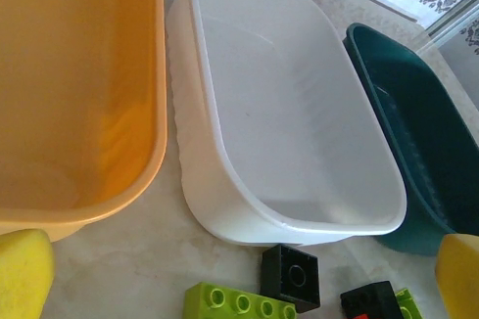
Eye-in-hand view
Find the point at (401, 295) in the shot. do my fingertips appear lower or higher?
higher

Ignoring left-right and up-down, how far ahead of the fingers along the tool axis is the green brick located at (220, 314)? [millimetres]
63 mm

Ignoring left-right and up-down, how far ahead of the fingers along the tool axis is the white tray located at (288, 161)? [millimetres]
203 mm

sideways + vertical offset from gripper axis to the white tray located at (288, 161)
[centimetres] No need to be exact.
right by 4 cm, down by 11 cm

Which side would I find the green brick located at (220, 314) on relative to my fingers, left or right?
left

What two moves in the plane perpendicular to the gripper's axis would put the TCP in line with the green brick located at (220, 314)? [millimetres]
left by 12 mm, down by 110 mm

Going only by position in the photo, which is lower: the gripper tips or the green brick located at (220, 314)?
the green brick located at (220, 314)

